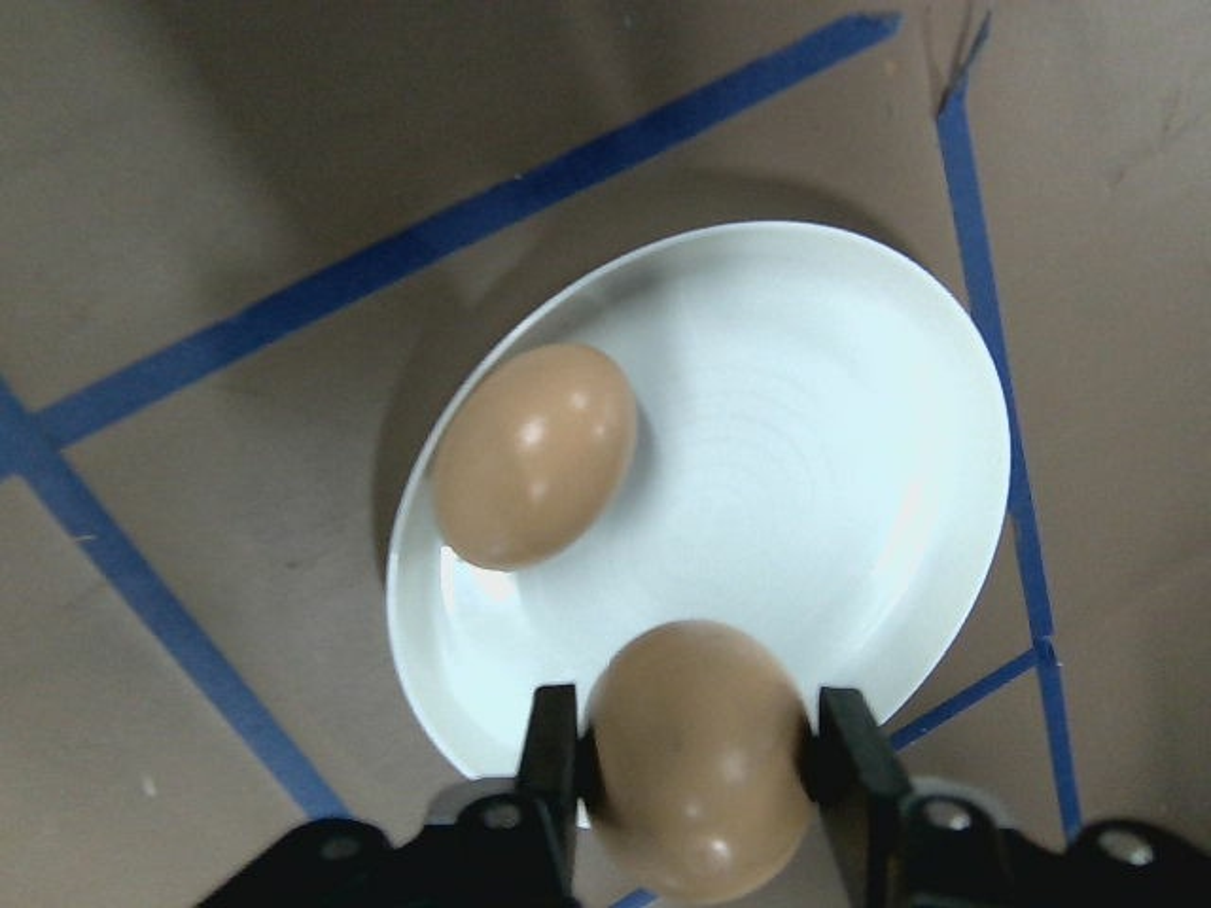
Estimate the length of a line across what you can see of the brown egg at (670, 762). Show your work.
Physical span: about 3.2 cm
Endpoints: (598, 762), (797, 762)
Apparent span = 797 - 598 = 199 px
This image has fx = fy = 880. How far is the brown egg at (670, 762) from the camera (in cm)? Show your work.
Distance = focal length * physical span / apparent span = 880 * 3.2 / 199 = 14.2 cm
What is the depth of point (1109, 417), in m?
0.294
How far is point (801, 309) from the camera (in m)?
0.232
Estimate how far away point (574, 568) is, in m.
0.242
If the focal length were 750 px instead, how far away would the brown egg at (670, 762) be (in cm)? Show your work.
Distance = focal length * physical span / apparent span = 750 * 3.2 / 199 = 12.1 cm
